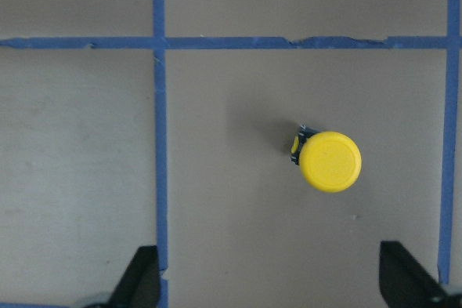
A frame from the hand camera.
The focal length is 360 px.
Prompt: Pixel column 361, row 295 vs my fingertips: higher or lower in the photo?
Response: In the photo, pixel column 361, row 295 appears lower than the fingertips.

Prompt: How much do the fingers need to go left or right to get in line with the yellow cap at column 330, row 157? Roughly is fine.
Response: 0.04 m to the right.

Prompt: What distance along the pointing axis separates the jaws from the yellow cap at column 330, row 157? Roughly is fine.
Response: Around 0.07 m forward.

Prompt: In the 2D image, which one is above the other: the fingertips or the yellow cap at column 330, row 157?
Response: In the 2D image, the yellow cap at column 330, row 157 is above the fingertips.

